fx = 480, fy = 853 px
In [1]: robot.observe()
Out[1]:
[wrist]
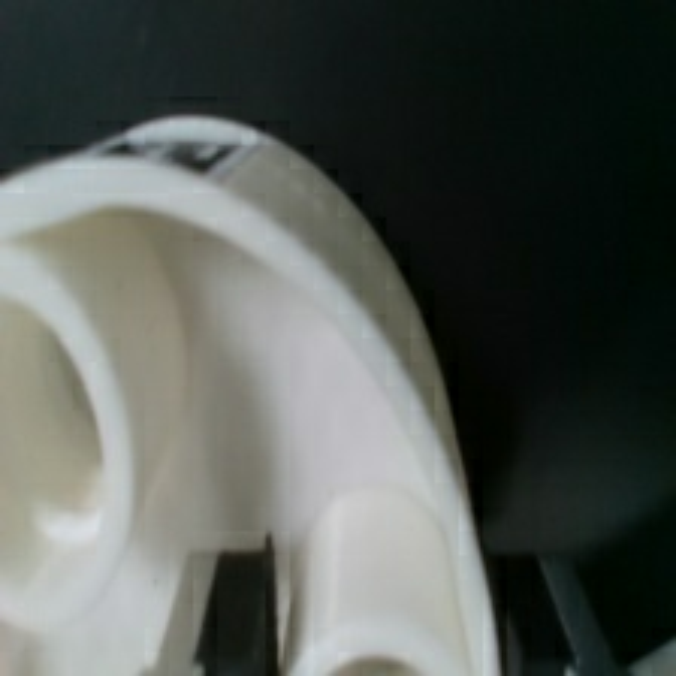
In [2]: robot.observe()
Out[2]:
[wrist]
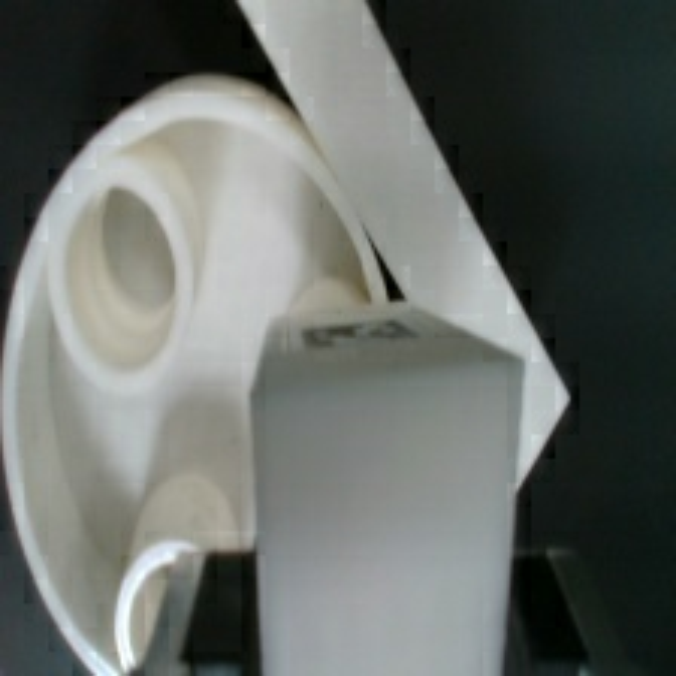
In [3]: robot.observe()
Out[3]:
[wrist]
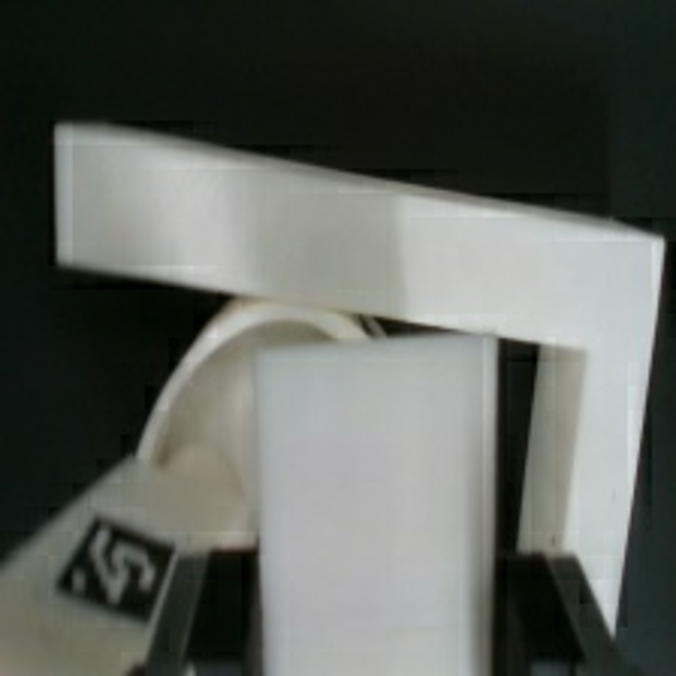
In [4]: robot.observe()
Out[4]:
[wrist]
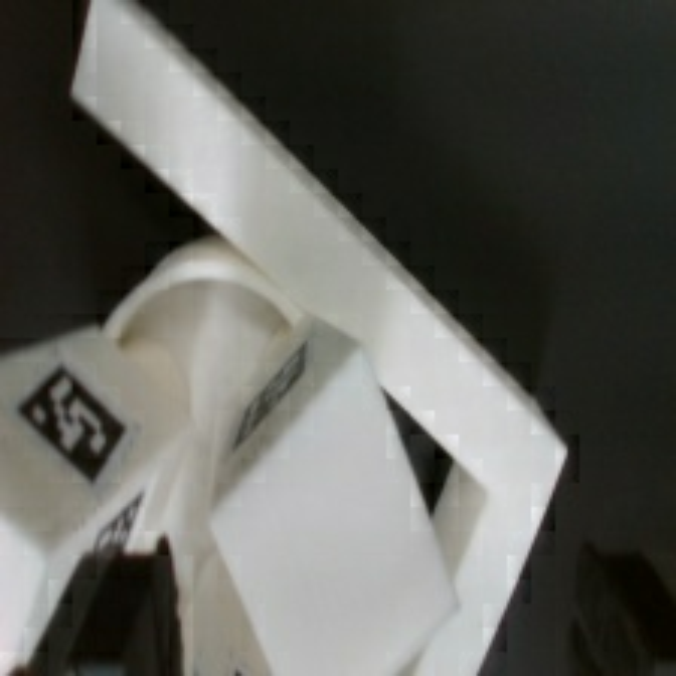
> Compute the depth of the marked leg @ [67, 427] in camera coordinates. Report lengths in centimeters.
12.3 cm or so.
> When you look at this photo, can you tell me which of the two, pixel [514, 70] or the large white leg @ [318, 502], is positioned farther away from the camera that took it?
I'd go with pixel [514, 70].
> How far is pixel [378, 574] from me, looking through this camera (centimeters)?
About 9.1 cm.
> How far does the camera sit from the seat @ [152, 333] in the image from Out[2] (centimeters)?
The camera is 13.4 cm from the seat @ [152, 333] in the image from Out[2].
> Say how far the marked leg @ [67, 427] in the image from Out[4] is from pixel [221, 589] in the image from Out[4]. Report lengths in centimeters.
6.9 cm
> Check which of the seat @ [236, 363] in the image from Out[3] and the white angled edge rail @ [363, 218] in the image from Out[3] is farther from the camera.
The seat, it's more distant.
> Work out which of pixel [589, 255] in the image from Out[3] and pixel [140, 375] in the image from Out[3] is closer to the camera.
Pixel [589, 255] in the image from Out[3], it seems.
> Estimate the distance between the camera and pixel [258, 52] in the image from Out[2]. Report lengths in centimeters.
Estimated at 13.4 cm.
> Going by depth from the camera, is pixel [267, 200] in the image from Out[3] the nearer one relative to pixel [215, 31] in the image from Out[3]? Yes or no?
Yes
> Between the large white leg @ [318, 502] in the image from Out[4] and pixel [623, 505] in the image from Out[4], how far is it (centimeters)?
They're about 16.9 cm apart.
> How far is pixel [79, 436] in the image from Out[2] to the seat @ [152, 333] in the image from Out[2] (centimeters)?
Estimated: 3.0 cm.
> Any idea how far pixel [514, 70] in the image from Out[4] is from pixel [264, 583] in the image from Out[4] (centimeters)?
~13.8 cm
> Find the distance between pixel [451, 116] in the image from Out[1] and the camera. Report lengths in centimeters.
8.1 cm or so.
